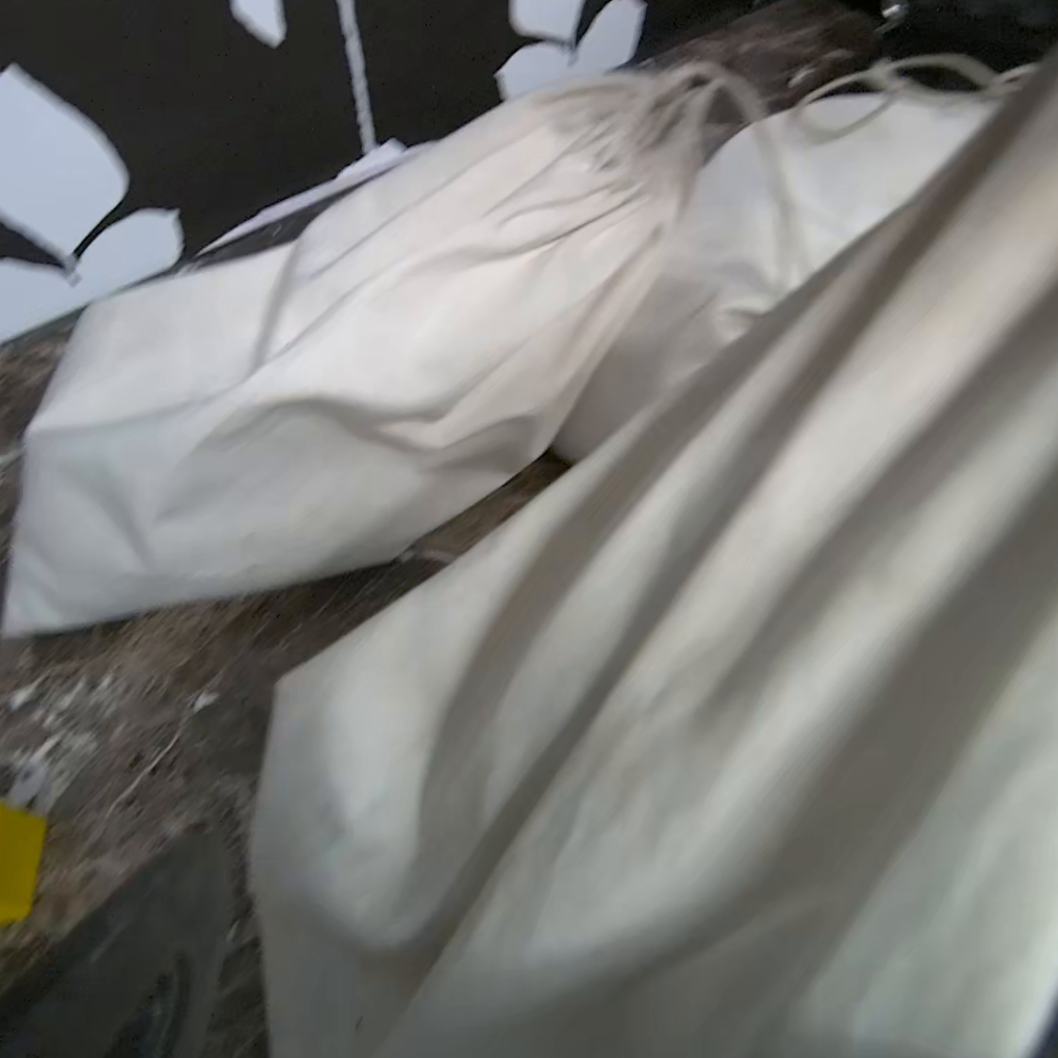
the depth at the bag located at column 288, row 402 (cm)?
21.7 cm
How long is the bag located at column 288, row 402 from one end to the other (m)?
0.272 m
